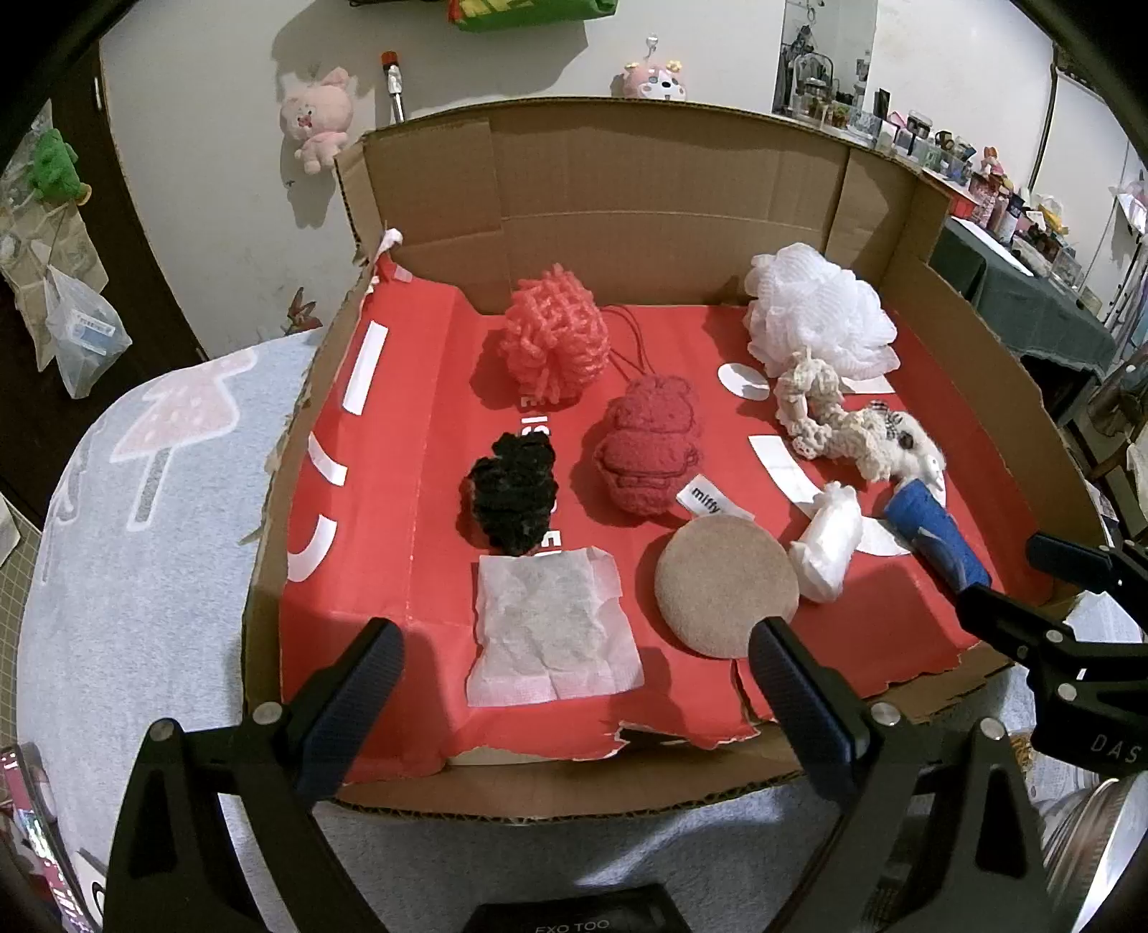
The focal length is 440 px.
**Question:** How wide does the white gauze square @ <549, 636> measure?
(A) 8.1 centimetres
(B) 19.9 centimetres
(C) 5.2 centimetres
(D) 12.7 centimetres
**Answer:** (C) 5.2 centimetres

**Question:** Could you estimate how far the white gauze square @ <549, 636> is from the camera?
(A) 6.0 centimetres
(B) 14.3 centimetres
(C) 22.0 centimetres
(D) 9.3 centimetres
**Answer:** (B) 14.3 centimetres

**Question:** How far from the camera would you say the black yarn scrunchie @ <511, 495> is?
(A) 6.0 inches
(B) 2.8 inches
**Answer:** (A) 6.0 inches

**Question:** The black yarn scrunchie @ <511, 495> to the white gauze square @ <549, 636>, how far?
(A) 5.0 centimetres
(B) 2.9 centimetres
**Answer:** (A) 5.0 centimetres

